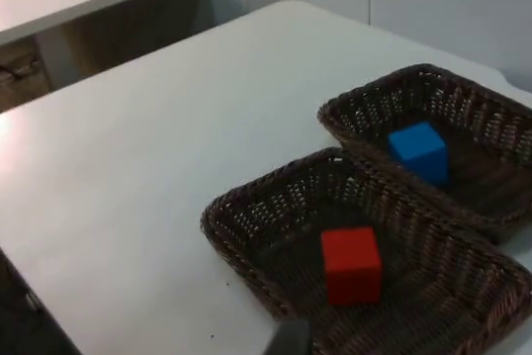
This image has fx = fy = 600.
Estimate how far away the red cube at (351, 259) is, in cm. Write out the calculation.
Real span ≈ 6.9 cm
Edges: (349, 228), (356, 303)
Span in pixels = √((356 − 349)² + (303 − 228)²) = 75 px
Depth = focal length × real span / span in pixels = 600 × 6.9 / 75 = 55.2 cm
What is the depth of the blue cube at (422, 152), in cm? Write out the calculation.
Real span ≈ 7.5 cm
Edges: (400, 130), (447, 176)
Span in pixels = √((447 − 400)² + (176 − 130)²) = 66 px
Depth = focal length × real span / span in pixels = 600 × 7.5 / 66 = 68.2 cm
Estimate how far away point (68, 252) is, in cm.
66.2
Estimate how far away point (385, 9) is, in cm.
102.6
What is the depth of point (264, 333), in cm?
55.7
